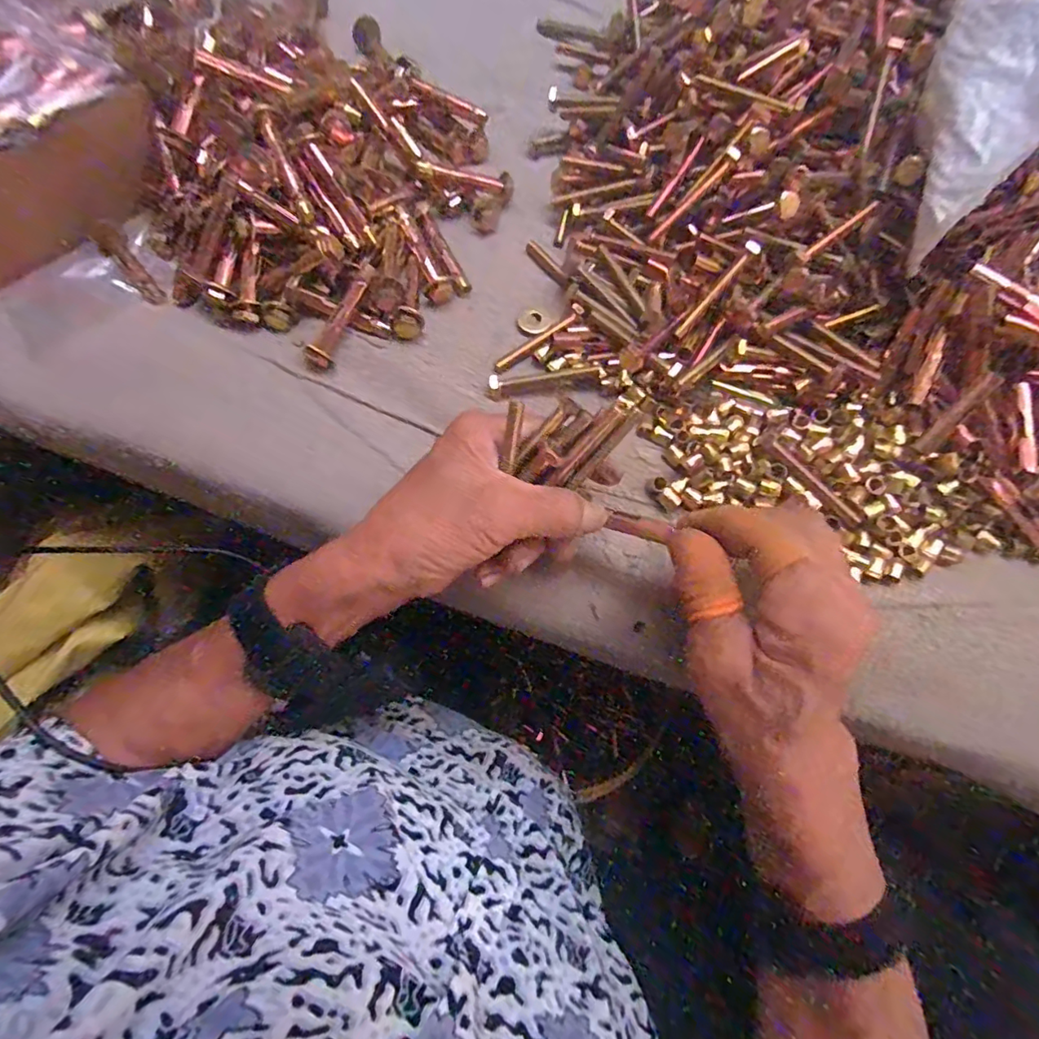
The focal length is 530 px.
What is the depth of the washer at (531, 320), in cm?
32.4
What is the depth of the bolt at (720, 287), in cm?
29.1
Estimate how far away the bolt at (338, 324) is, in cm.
30.4
